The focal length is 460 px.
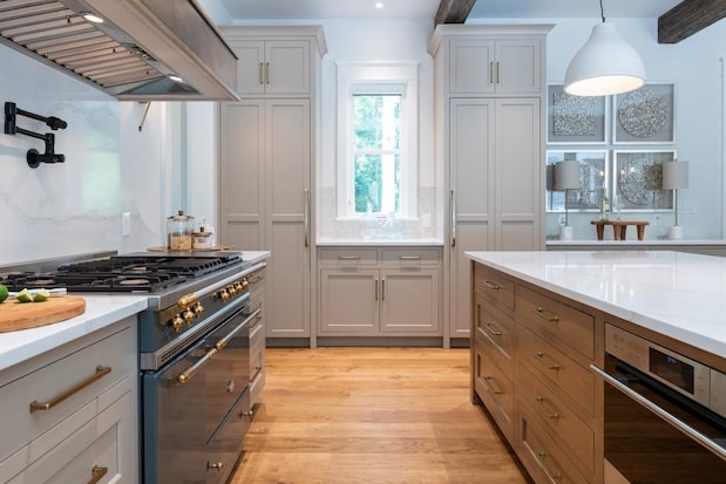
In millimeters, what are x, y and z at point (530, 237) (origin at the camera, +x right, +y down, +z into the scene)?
(1442, -40, 3977)

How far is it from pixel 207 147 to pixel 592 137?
3595 mm

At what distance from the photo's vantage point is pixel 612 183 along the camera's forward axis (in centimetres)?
454

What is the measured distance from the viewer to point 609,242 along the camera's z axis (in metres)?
4.10

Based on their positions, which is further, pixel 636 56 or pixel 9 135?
pixel 636 56

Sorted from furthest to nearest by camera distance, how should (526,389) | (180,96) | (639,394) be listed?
(180,96)
(526,389)
(639,394)

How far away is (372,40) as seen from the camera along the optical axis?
444 centimetres

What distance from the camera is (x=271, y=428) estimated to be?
96.5 inches

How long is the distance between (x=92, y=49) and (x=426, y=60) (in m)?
3.35

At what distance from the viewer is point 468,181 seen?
13.0 feet

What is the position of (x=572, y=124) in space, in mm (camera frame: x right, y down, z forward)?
(2045, -1142, 4500)

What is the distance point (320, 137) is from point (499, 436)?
118 inches

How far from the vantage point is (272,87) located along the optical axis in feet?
12.7

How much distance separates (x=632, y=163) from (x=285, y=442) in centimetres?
416

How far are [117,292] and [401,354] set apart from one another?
2872 mm

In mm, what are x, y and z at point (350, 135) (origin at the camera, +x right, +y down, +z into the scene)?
(-125, -1037, 4502)

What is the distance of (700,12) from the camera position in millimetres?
4000

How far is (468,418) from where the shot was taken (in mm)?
2569

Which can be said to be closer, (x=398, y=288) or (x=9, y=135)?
(x=9, y=135)

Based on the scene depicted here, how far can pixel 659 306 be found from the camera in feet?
3.48

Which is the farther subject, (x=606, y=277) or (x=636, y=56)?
(x=636, y=56)

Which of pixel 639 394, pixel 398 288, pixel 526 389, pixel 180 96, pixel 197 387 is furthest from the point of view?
pixel 398 288

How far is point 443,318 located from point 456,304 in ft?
0.53
